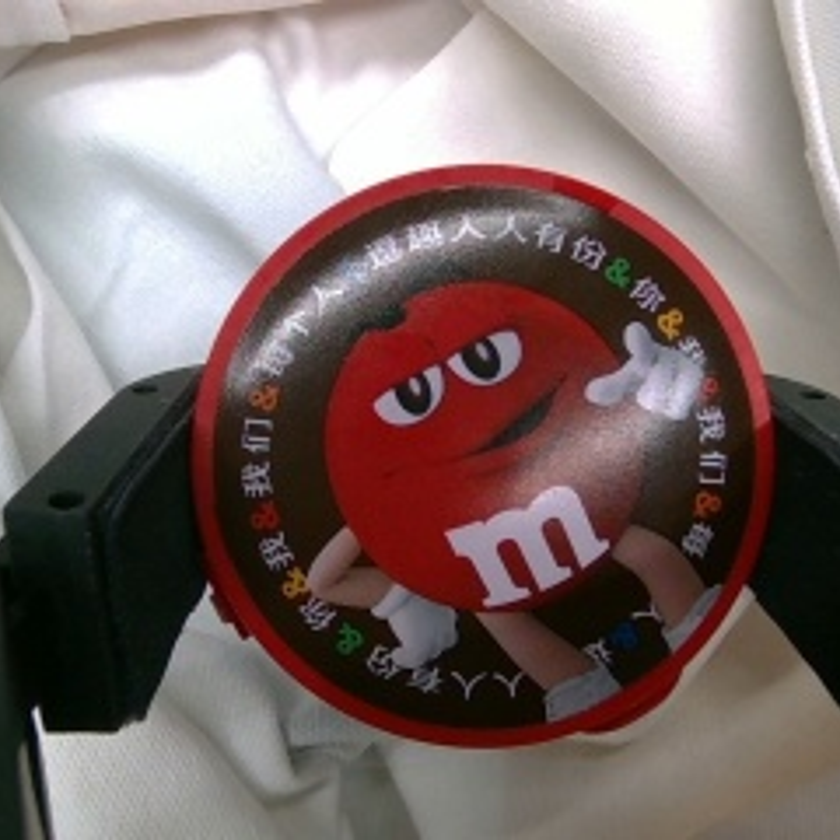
Operator: To pick up the round red candy tin at [484, 414], how wide is it across (m)? Tell me briefly.
Robot: Close to 0.059 metres.
Operator: What distance separates the round red candy tin at [484, 414] from the camera (m)? Tell me briefly.
Robot: About 0.075 metres from the camera.
